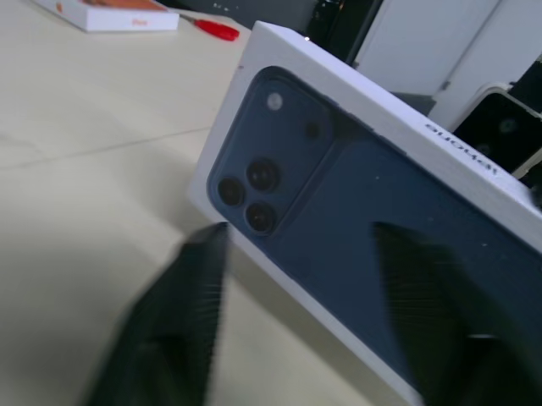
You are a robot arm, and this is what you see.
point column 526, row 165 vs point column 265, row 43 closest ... point column 265, row 43
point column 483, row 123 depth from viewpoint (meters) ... 0.19
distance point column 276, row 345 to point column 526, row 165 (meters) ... 0.17
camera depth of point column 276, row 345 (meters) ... 0.18
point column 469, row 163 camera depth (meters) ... 0.12
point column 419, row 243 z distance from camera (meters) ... 0.09
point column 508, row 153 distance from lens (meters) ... 0.18
